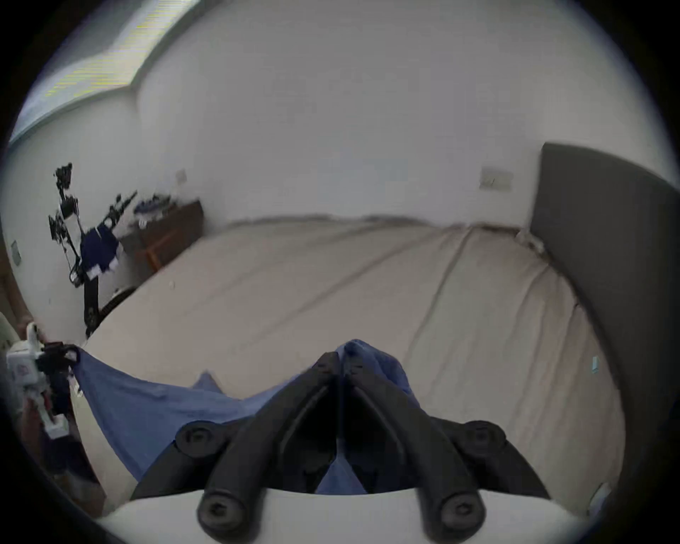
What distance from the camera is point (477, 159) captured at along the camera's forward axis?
70.2 centimetres

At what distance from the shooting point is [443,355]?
36.2cm

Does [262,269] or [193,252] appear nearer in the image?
[262,269]

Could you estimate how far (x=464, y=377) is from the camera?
0.311 meters

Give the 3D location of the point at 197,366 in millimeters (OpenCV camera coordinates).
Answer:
(-354, 234, 386)

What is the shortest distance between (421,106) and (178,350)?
129.0cm

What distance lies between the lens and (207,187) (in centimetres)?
125.3

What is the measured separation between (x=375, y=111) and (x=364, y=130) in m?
0.108

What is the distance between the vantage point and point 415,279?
1.911 ft

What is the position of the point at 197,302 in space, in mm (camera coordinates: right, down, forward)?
(-508, 108, 597)

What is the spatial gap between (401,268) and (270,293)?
0.426 meters

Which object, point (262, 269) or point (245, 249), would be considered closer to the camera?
point (262, 269)

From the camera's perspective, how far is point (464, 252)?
67.6 cm

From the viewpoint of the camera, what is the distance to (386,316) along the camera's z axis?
1.567ft

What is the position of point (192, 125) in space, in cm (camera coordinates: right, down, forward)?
(-109.9, -109.4, 96.3)

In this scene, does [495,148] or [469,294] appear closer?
[469,294]

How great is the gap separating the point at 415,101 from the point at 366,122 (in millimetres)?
258

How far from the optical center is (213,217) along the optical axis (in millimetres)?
1405

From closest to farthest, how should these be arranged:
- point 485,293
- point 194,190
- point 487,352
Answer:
point 487,352 < point 485,293 < point 194,190

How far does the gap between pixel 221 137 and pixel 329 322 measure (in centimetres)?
136.5

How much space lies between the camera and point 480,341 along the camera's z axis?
1.201ft

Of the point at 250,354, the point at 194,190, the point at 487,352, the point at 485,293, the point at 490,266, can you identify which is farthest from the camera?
the point at 194,190

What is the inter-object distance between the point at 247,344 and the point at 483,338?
564 mm
